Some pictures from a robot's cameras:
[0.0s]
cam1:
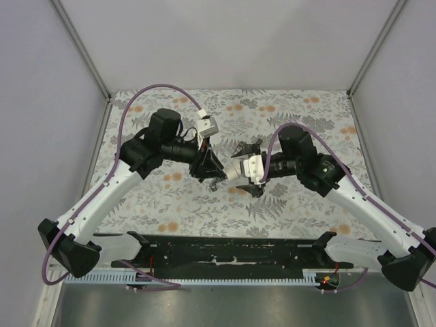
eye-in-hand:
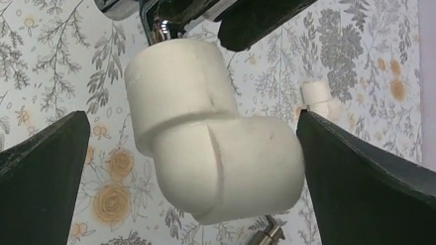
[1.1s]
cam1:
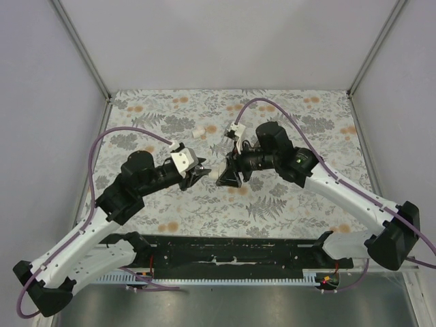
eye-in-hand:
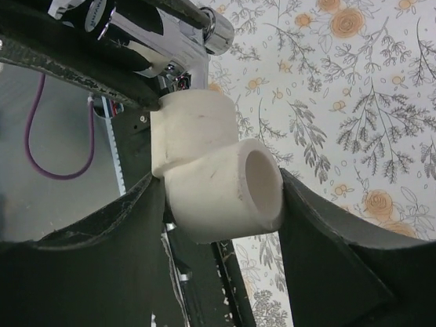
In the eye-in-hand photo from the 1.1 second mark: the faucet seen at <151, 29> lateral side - Left
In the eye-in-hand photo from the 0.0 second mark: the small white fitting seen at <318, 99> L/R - Right
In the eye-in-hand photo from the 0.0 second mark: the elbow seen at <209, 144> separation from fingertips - 0.04 metres
